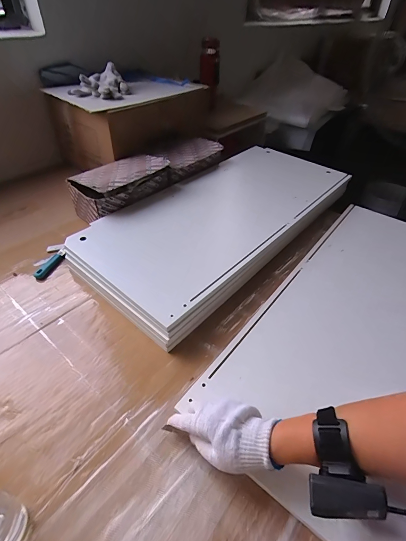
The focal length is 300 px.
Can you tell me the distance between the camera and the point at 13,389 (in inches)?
18.60

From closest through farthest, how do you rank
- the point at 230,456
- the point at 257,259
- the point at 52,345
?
1. the point at 230,456
2. the point at 52,345
3. the point at 257,259

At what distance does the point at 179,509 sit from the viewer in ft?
1.220

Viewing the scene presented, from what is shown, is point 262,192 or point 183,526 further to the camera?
point 262,192

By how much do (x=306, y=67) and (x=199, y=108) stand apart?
1.760 m

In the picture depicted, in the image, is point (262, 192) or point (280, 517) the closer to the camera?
point (280, 517)

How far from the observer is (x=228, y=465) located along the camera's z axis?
0.356 metres

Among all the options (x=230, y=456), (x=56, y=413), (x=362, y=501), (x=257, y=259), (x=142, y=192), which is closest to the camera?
(x=362, y=501)

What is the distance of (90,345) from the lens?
548mm

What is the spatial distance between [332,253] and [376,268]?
0.352 ft

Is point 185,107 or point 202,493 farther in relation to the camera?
point 185,107

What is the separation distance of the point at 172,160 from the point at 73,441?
0.747m

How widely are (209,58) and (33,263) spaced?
1.198 m

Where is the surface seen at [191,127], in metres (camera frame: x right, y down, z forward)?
(-0.046, -0.546, 1.158)

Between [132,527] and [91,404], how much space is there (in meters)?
0.171

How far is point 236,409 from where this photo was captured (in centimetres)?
38.8

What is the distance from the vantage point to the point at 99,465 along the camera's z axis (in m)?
0.405

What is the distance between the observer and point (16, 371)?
1.631 ft

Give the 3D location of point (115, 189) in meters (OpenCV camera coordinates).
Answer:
(-0.212, -0.196, 0.730)

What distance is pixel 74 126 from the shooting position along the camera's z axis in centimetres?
95.8

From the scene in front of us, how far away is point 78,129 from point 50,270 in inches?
20.51

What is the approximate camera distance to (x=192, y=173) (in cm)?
96.0

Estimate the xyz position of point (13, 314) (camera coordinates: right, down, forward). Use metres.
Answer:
(-0.371, 0.087, 0.591)
